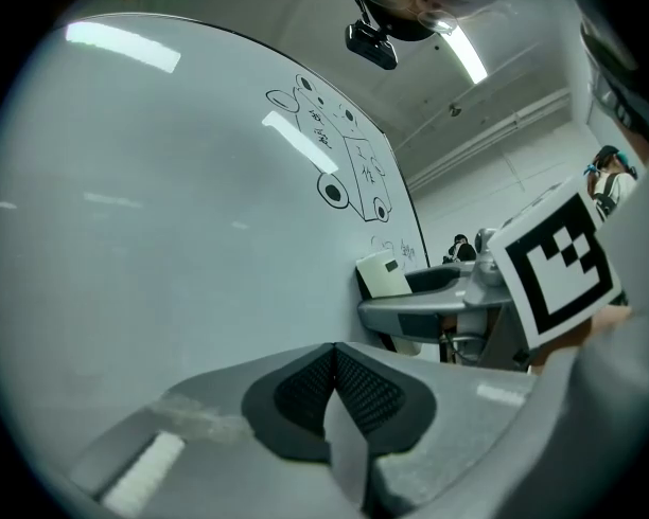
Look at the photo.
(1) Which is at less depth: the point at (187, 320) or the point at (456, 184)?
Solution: the point at (187, 320)
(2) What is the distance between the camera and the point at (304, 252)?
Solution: roughly 5.4 inches
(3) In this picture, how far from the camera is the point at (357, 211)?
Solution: roughly 8.0 inches
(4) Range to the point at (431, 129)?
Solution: roughly 68.0 inches
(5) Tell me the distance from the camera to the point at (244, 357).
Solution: roughly 3.4 inches
